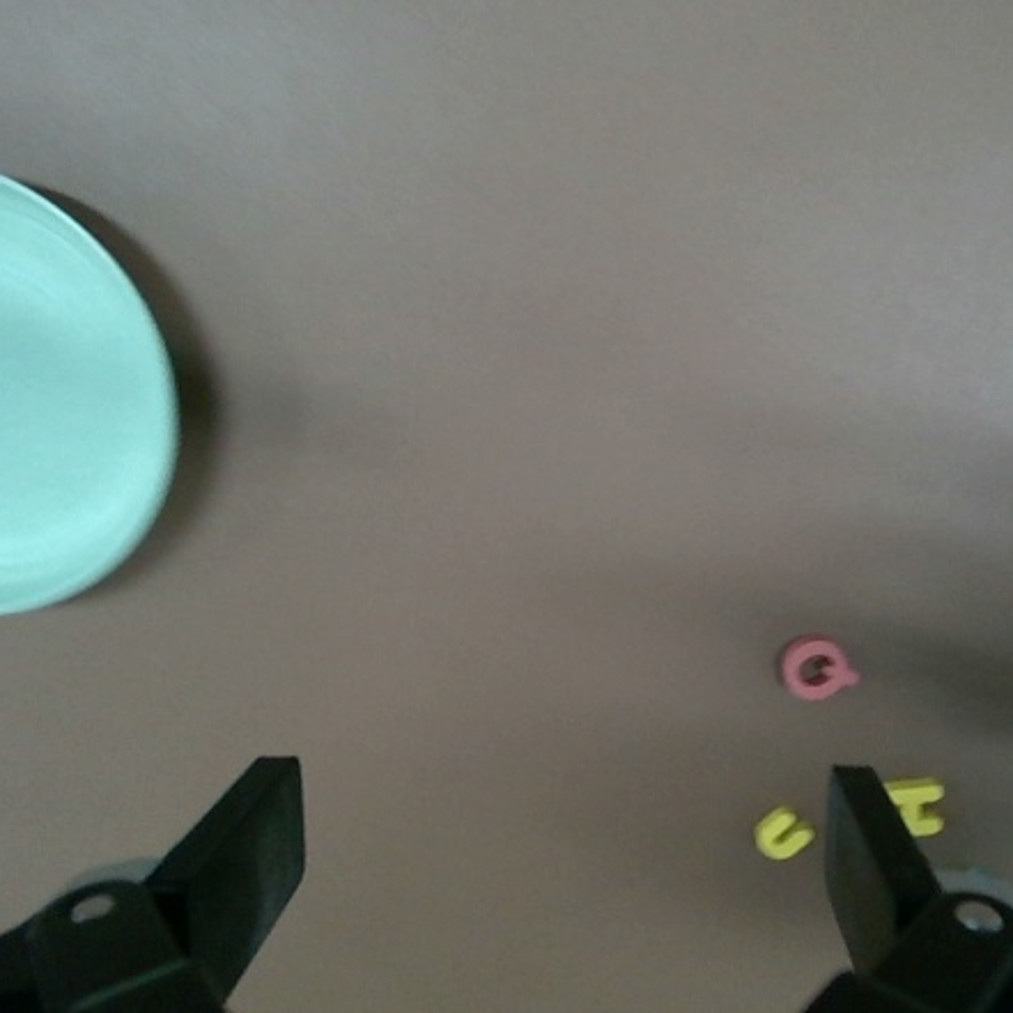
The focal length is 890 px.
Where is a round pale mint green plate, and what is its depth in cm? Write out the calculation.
Location: (26, 370)
Endpoints: (28, 191), (28, 607)
Size in pixels = 607 − 191 = 416 px
Physical size ≈ 18.3 cm
Distance = focal length × physical size / size in pixels = 890 × 18.3 / 416 = 39.2 cm
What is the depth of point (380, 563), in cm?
43.2
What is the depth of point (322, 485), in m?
0.422
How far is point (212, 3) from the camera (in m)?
0.372
